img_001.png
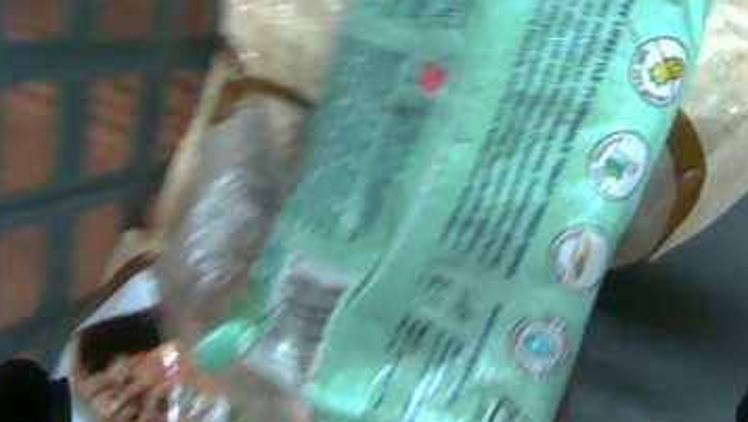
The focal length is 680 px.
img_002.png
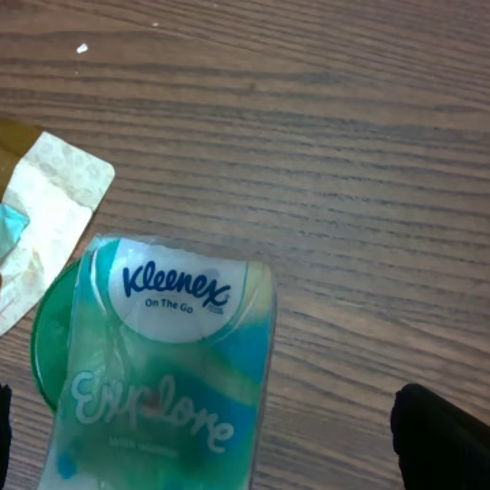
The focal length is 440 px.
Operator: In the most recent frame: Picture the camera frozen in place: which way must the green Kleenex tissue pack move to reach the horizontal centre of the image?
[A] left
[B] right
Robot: [B]
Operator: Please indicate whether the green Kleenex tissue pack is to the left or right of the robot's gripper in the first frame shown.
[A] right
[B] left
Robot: [A]
